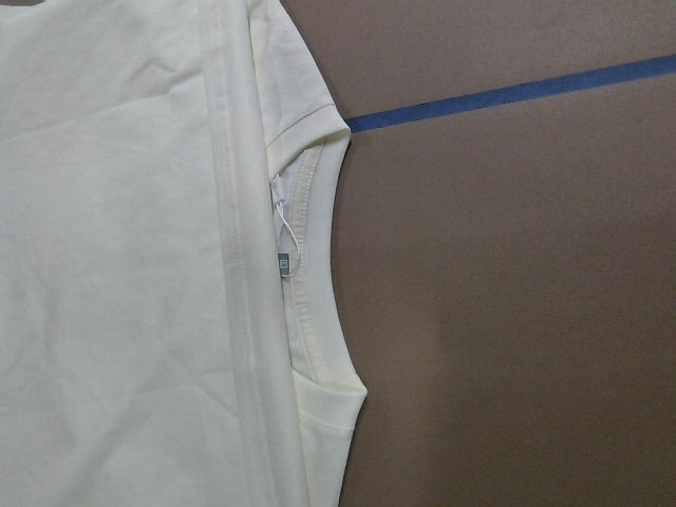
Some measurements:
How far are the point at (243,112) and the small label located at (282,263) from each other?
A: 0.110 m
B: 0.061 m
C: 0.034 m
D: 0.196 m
A: 0.110 m
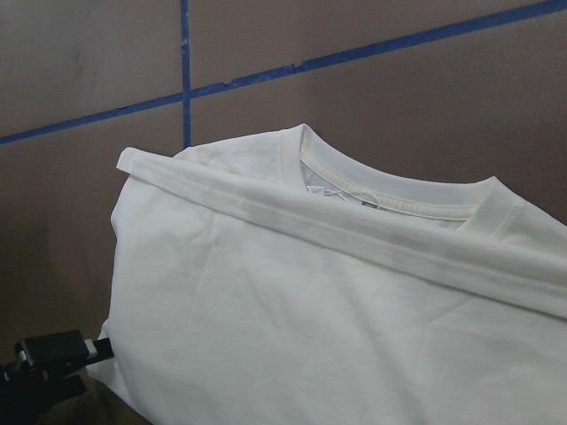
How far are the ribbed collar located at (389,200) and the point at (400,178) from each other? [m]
0.020 m.
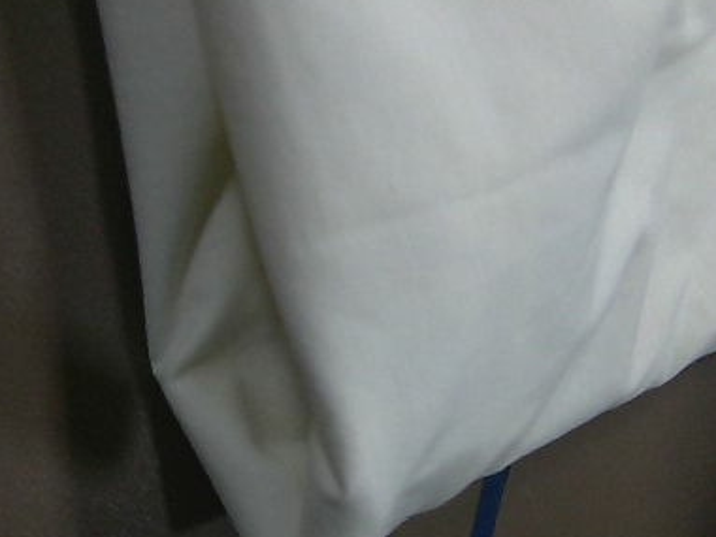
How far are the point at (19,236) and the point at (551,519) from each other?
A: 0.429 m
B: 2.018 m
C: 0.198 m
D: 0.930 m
C: 0.198 m
